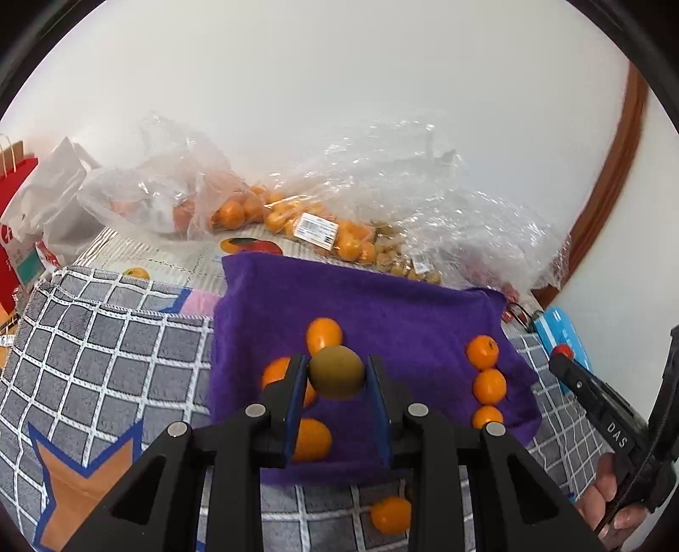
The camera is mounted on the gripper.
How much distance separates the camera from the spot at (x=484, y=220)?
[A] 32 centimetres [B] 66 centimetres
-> A
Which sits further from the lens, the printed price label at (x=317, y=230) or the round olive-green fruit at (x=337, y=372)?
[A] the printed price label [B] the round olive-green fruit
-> A
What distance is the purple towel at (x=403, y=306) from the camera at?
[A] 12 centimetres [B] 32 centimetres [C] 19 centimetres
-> B
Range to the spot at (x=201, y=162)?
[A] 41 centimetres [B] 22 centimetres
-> B
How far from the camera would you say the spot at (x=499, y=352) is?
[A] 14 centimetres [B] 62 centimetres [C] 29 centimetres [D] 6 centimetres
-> C
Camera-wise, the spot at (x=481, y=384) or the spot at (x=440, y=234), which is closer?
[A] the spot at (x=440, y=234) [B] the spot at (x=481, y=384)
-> B
